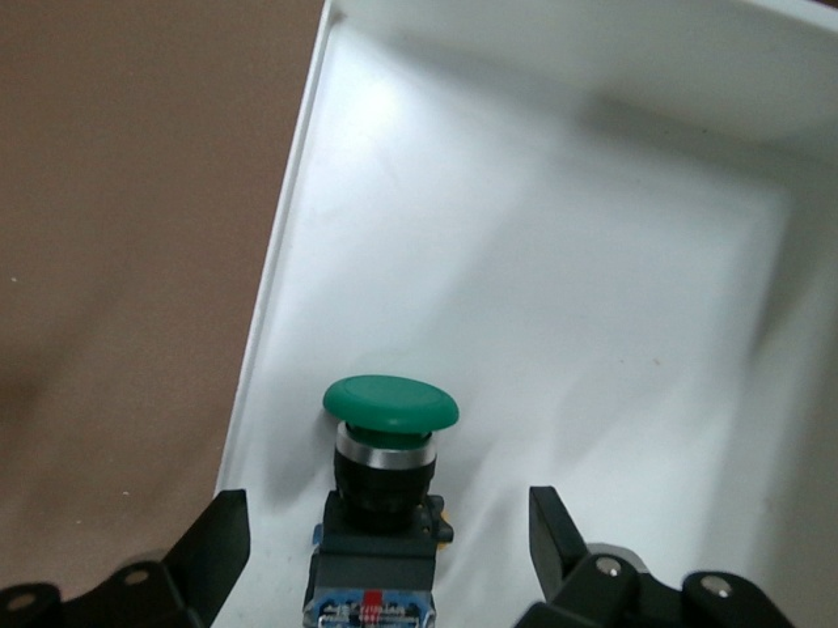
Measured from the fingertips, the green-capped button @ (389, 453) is 2.9 cm away.
